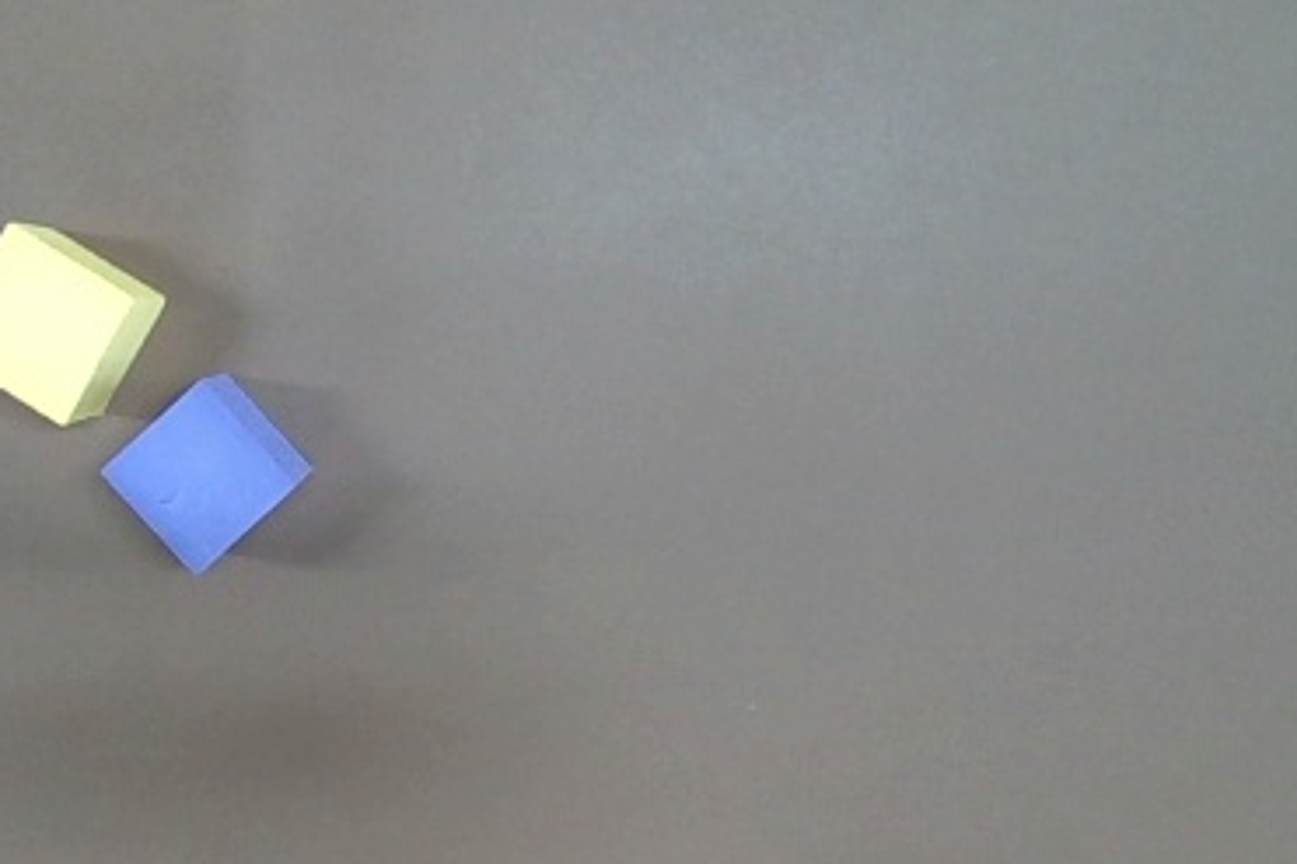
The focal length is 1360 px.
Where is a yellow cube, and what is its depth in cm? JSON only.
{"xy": [54, 323], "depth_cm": 55.8}
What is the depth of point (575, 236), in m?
0.61
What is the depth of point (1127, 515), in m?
0.63
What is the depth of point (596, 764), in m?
0.66
